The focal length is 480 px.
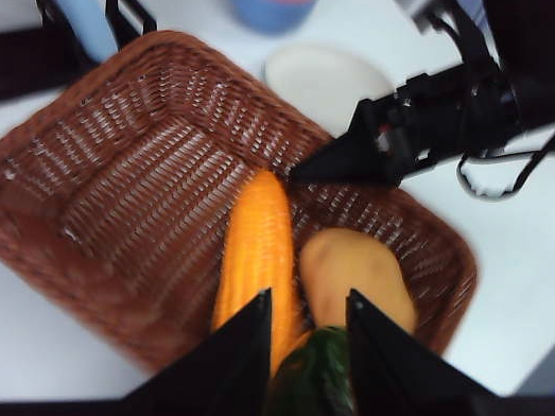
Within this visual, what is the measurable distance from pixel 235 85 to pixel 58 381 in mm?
273

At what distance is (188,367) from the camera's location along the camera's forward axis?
8.9 cm

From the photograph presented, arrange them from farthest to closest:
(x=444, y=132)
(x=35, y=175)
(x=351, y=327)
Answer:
(x=35, y=175)
(x=444, y=132)
(x=351, y=327)

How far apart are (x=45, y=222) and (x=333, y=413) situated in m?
0.359

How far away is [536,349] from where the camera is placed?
0.496 m

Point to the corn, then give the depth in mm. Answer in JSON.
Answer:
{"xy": [256, 256], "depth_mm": 335}

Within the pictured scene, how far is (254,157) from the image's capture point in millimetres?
435

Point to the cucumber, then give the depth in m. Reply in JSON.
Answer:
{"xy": [317, 399], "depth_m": 0.107}

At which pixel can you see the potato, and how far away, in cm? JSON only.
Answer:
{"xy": [357, 277], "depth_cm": 32.7}

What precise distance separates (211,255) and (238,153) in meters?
0.100

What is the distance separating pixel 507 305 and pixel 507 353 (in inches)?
2.37

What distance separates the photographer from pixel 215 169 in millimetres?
438

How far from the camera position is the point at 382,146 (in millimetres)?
305

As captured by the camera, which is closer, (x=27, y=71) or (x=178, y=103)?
(x=178, y=103)

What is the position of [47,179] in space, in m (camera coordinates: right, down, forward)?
(-0.176, -0.022, 0.385)

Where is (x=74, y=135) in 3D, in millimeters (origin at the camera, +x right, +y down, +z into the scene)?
(-152, -55, 377)

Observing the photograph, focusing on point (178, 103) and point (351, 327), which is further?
point (178, 103)

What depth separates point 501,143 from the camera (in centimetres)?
29.2

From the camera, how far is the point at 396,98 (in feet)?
0.985

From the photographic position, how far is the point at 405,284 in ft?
1.294
